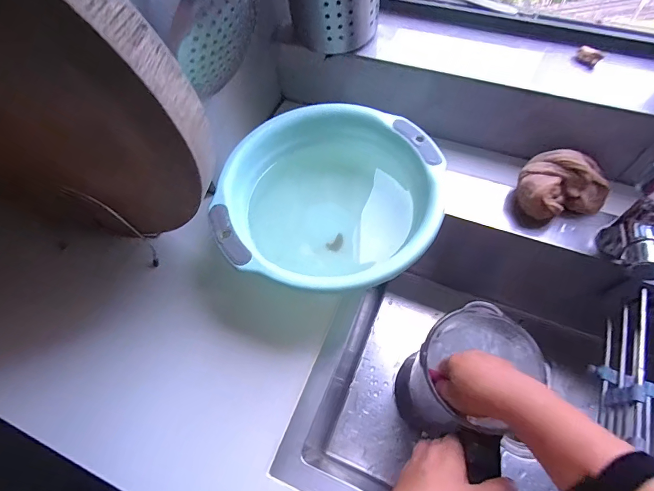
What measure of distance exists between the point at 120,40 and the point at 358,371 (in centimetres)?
54.1

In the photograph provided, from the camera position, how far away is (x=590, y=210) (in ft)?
1.59

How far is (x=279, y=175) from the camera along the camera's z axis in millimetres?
496

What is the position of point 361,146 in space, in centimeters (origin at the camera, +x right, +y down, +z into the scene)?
(4.5, -13.1, 49.0)

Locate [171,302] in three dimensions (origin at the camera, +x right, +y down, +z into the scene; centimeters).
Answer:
(-20.7, 7.6, 49.3)

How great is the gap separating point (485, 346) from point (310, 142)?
338 millimetres

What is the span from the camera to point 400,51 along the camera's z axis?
0.53 metres

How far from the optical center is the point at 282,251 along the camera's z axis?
48.6cm

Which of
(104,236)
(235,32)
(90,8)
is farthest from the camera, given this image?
(104,236)

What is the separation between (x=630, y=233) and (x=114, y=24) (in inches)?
20.99

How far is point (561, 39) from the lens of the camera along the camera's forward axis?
0.51 meters

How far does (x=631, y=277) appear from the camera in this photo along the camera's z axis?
0.46 meters

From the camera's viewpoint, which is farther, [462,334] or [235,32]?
[462,334]

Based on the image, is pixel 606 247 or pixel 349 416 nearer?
pixel 606 247

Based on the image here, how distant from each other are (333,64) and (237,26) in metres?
0.21

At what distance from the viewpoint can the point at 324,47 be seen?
1.678ft

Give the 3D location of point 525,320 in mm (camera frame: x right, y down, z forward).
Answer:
(344, 130, 642)

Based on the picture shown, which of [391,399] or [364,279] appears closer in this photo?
[364,279]

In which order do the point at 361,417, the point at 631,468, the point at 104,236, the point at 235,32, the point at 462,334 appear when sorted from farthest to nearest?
the point at 361,417, the point at 104,236, the point at 462,334, the point at 235,32, the point at 631,468

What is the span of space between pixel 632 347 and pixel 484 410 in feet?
0.81

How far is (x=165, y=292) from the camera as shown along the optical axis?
496 mm

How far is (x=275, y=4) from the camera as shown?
516mm

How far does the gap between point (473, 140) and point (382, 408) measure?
1.458ft
